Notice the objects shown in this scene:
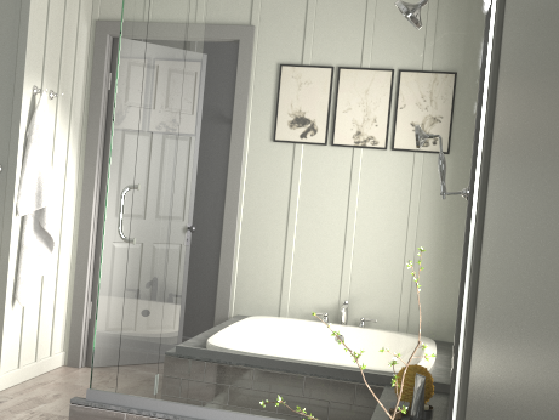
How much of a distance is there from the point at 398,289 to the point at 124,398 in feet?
3.22

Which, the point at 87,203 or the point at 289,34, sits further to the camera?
the point at 87,203

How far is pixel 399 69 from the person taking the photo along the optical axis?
351cm

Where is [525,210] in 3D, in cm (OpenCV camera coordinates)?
(16, 0, 73)

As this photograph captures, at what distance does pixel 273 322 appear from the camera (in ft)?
11.7

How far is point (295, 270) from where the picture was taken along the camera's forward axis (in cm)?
357

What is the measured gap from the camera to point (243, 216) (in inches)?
141

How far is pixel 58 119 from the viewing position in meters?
6.22

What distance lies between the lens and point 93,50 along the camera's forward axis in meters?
6.64

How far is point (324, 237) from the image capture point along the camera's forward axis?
3551 millimetres

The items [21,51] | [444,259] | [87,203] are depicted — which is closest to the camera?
[444,259]

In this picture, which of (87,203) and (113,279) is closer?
(113,279)

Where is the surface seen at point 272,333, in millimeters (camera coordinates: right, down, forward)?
(-27, 403, 3579)

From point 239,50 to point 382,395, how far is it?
1.20 meters

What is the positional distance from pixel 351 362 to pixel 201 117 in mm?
933

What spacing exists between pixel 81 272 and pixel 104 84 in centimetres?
119

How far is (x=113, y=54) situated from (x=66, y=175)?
86 cm

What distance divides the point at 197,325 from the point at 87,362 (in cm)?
331

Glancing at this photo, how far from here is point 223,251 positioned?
11.8 feet

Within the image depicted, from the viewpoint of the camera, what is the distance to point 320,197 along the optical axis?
3552 millimetres

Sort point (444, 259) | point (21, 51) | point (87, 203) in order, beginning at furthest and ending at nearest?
1. point (87, 203)
2. point (21, 51)
3. point (444, 259)

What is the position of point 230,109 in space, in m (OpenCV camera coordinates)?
(-0.16, -0.33, 3.59)

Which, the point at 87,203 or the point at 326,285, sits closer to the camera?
the point at 326,285
